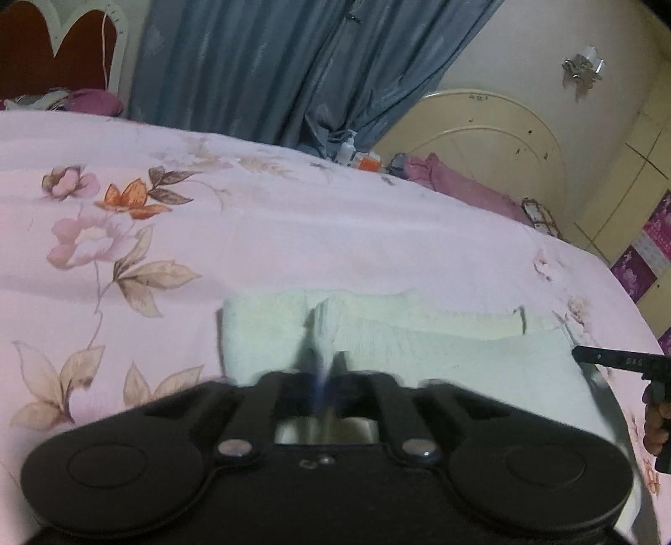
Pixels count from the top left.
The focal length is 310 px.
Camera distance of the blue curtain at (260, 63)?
100.9 cm.
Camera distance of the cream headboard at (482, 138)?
145.6 cm.
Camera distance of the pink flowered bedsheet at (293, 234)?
22.9 cm.
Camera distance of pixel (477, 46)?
106.9 cm.
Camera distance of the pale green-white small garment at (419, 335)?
19.7 cm.
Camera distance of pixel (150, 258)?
15.7 cm.
